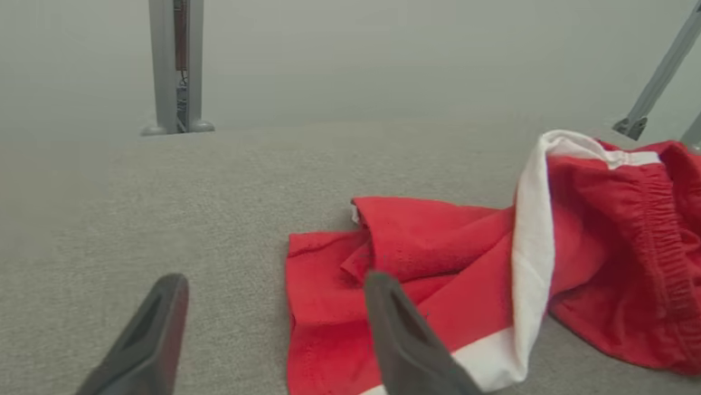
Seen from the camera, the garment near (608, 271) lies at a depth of 274 millimeters.
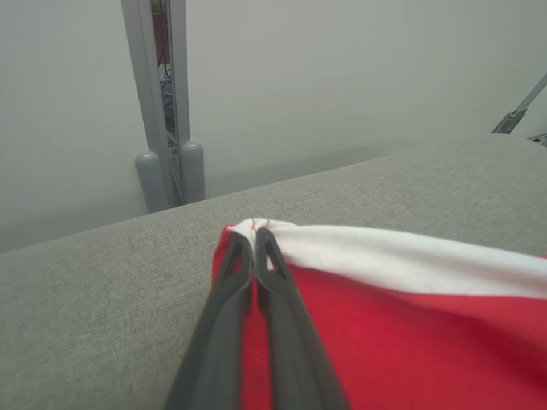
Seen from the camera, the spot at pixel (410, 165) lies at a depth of 346 millimeters.
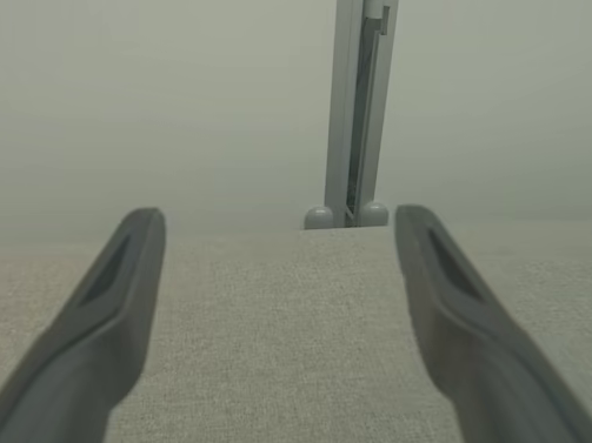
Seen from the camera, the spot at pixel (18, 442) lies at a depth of 62 millimeters.
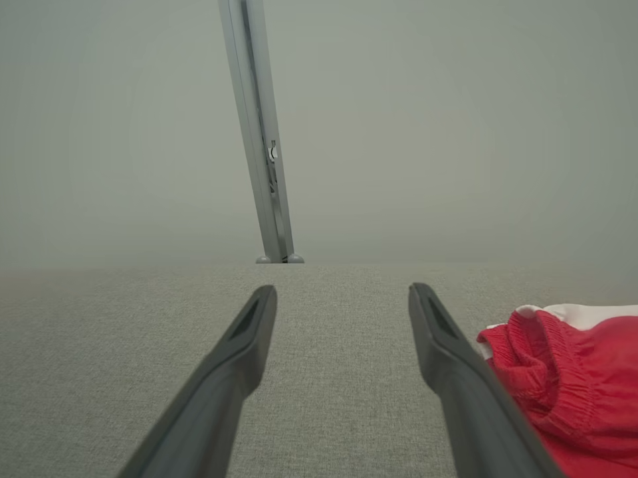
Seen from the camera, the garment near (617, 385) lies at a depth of 171 millimeters.
